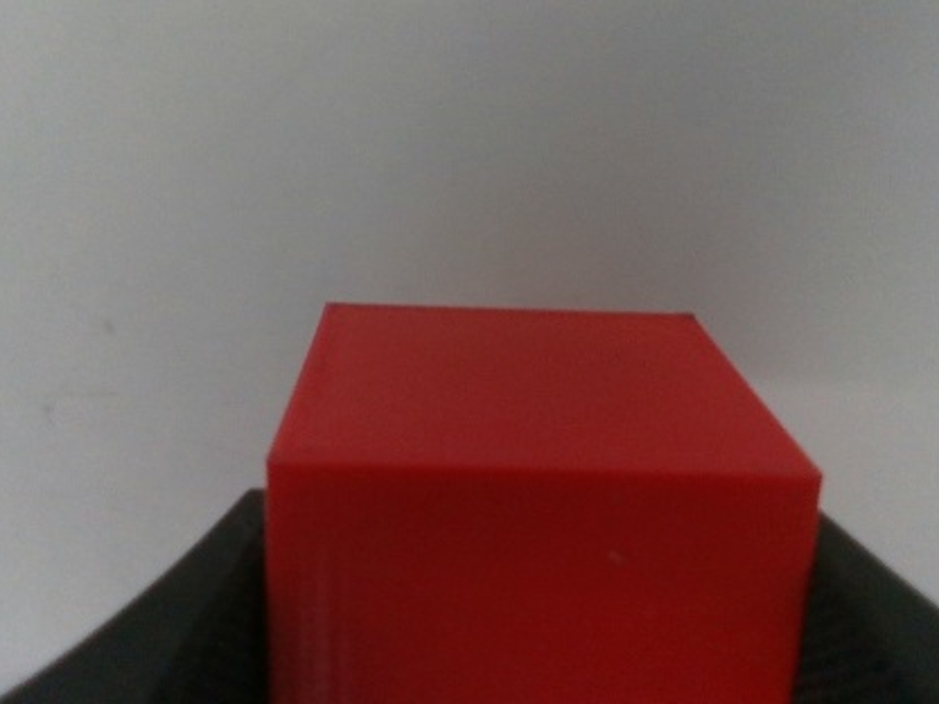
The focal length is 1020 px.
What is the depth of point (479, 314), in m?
0.166
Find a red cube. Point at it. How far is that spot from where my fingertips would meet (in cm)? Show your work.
Where the fingertips would meet: at (508, 578), depth: about 11.9 cm
Red cube: at (547, 486), depth: about 9.9 cm
Ahead = object depth - fingertip depth = 9.9 - 11.9 = -2.0 cm
Right of the fingertips: about 0.3 cm
Down from the fingertips: about -1.4 cm
Total distance = sqrt(ahead^2 + right^2 + down^2) = sqrt((-2.0)^2 + 0.3^2 + (-1.4)^2) = 2.5 cm
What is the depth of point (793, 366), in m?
0.177
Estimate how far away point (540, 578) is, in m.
0.100
